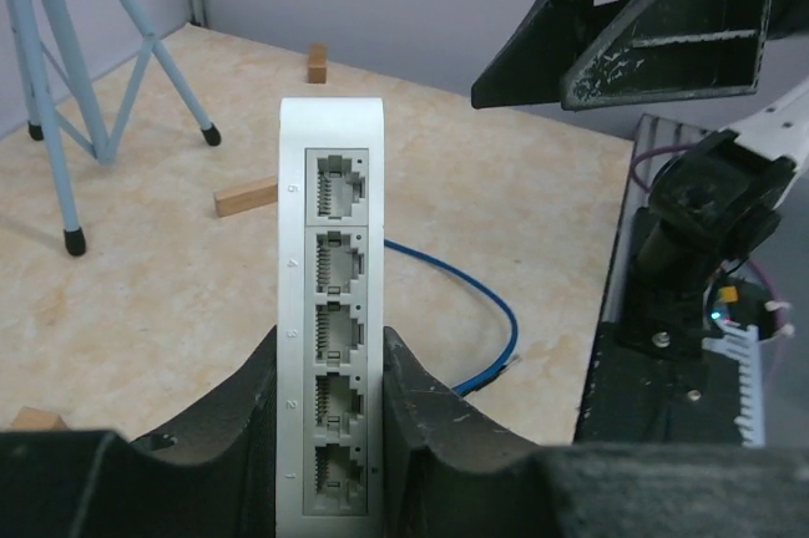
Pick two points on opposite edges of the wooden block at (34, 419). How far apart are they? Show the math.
Physical span ~ 3.3 cm
Edge pixels: (15, 419), (61, 419)
Span in the image = 61 - 15 = 46 px
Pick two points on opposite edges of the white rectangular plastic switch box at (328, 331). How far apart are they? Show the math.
Physical span ~ 2.1 cm
Edge pixels: (277, 331), (382, 331)
Span in the image = 382 - 277 = 105 px
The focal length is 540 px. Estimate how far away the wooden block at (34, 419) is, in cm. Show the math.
Distance = focal length * physical span / span in the image = 540 * 3.3 / 46 = 38.7 cm
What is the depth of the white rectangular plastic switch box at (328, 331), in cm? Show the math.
Distance = focal length * physical span / span in the image = 540 * 2.1 / 105 = 10.8 cm
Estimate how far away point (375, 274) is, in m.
0.110
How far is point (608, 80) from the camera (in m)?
0.220
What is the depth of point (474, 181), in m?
0.627
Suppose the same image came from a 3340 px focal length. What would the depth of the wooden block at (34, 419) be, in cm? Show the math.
Distance = focal length * physical span / span in the image = 3340 * 3.3 / 46 = 239.6 cm
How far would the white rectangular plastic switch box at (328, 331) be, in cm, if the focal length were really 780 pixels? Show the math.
Distance = focal length * physical span / span in the image = 780 * 2.1 / 105 = 15.6 cm
